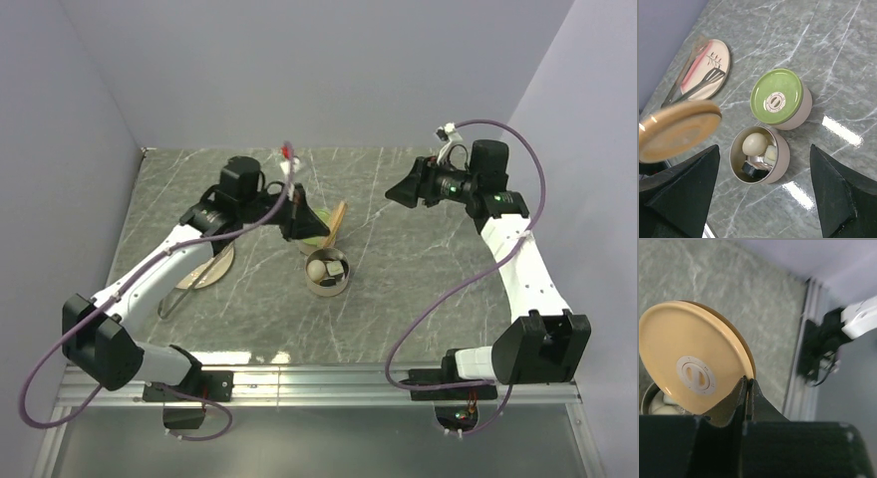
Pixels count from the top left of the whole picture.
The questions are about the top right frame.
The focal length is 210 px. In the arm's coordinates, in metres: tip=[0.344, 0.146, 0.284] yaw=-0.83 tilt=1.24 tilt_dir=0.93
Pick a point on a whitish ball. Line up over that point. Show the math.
Whitish ball: at (755, 143)
Where the gripper would land: (843, 174)
Gap right in the picture ≈ -0.163 m
Gap up in the picture ≈ 0.068 m
Picture right, in the arm's axes = (cos(yaw), sin(yaw)) = (cos(-0.83), sin(-0.83)) = (0.675, -0.738)
Picture up, in the arm's axes = (-sin(yaw), cos(yaw)) = (0.738, 0.675)
Move = gap right × picture right + gap up × picture up = -0.163 × (0.675, -0.738) + 0.068 × (0.738, 0.675) = (-0.060, 0.166) m
New position = tip + move = (0.344, 0.146) + (-0.060, 0.166) = (0.284, 0.312) m
Distance to move = √((-0.060)² + 0.166²) = 0.177 m
Lined up before the move (within 0.02 m)? 0.177 ≥ 0.02, so no
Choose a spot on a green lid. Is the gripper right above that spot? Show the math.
Green lid: at (777, 97)
Where the gripper would land: (843, 174)
Gap right in the picture ≈ -0.095 m
Gap up in the picture ≈ 0.148 m
Picture right, in the arm's axes = (cos(yaw), sin(yaw)) = (cos(-0.83), sin(-0.83)) = (0.675, -0.738)
Picture up, in the arm's axes = (-sin(yaw), cos(yaw)) = (0.738, 0.675)
Move = gap right × picture right + gap up × picture up = -0.095 × (0.675, -0.738) + 0.148 × (0.738, 0.675) = (0.045, 0.170) m
New position = tip + move = (0.344, 0.146) + (0.045, 0.170) = (0.389, 0.316) m
Distance to move = √(0.045² + 0.170²) = 0.176 m
Lined up (within 0.02 m)? 0.176 ≥ 0.02, so no
